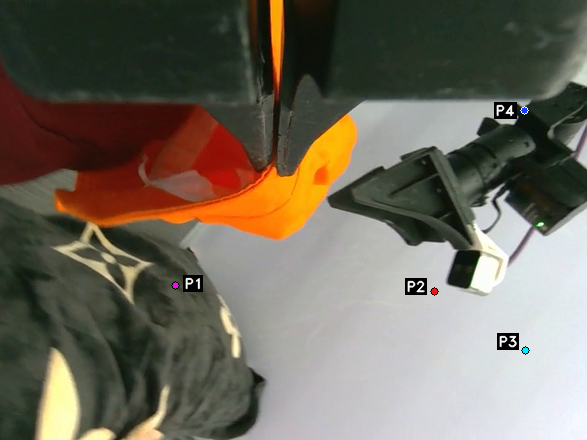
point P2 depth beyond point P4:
0.301 metres
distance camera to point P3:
0.670 metres
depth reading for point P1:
0.561 metres
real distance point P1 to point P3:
0.570 metres
